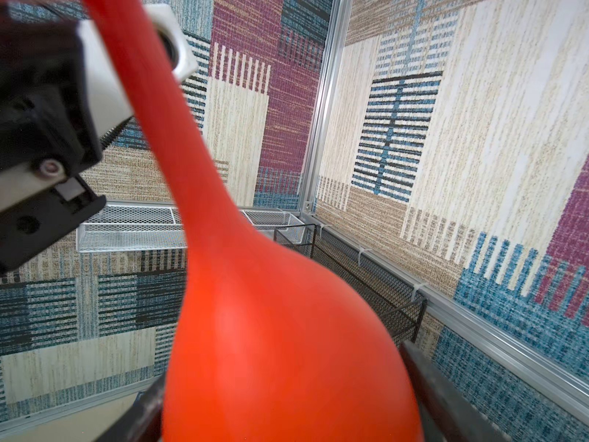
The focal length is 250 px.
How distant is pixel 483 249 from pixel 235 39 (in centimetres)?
58.3

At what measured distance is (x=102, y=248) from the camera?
1.416 feet

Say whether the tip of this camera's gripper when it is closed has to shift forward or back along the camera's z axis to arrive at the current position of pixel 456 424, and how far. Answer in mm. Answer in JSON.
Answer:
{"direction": "back", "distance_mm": 32}

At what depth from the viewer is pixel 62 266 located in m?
0.493

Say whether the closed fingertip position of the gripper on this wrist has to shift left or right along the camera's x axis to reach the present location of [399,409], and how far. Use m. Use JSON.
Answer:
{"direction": "right", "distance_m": 0.023}

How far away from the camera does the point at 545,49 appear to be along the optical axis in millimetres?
298

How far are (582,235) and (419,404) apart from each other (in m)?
0.356

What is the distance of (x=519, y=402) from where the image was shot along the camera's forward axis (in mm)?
341

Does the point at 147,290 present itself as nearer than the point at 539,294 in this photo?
No

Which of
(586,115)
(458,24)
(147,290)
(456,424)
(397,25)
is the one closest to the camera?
(456,424)

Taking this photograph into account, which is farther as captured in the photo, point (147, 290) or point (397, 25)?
point (147, 290)

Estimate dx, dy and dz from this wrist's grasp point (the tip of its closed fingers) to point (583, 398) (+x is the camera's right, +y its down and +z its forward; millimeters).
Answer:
(311, 130, 166)

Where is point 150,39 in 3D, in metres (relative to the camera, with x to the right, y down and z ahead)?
(-0.028, -0.033, 0.049)

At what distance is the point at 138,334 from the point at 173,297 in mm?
110

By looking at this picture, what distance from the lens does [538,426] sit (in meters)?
0.326

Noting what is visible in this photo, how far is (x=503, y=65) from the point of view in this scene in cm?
33.3

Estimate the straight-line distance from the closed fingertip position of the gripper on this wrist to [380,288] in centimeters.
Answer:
42.7

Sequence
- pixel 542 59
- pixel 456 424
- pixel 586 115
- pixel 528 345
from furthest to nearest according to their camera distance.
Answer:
pixel 528 345 → pixel 542 59 → pixel 586 115 → pixel 456 424

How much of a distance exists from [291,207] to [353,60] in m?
0.376

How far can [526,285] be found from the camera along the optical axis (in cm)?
32.7

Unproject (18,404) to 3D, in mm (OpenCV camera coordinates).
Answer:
(-565, 351, 530)

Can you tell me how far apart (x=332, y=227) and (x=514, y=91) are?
40.7 cm

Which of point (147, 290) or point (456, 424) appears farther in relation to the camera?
point (147, 290)

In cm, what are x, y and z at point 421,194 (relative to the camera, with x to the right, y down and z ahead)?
(23.2, -4.4, 44.3)

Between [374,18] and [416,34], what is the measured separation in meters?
0.131

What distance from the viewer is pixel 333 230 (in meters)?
0.607

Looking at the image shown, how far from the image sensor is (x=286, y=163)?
2.207 feet
